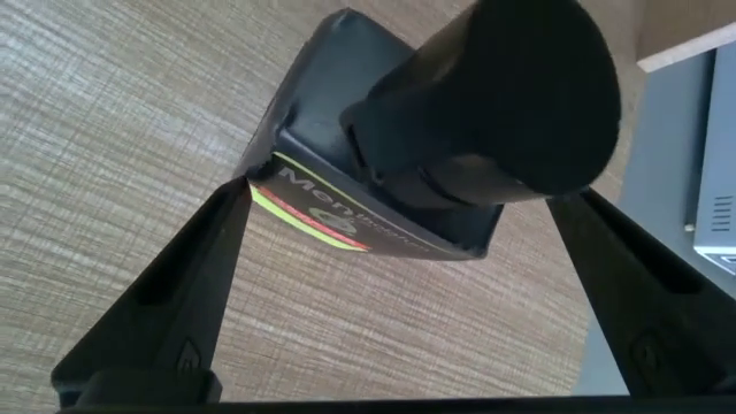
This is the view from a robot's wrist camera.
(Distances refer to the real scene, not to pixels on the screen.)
<question>The spot at pixel (x=353, y=258) and the spot at pixel (x=22, y=373): distance?</question>
<answer>roughly 12 cm</answer>
<question>How far does the spot at pixel (x=206, y=184) lie from the point of view of this shot?</question>
<answer>roughly 15 cm</answer>
<question>Compare the depth of the spot at pixel (x=353, y=258) and the spot at pixel (x=22, y=373); which is closer to the camera?</question>
<answer>the spot at pixel (x=22, y=373)</answer>
<question>closest to cam between the spot at pixel (x=245, y=383) and the spot at pixel (x=28, y=365)?</question>
<answer>the spot at pixel (x=28, y=365)</answer>
<question>What is the distance between the camera and the spot at pixel (x=24, y=372)?</question>
<answer>roughly 12 cm</answer>
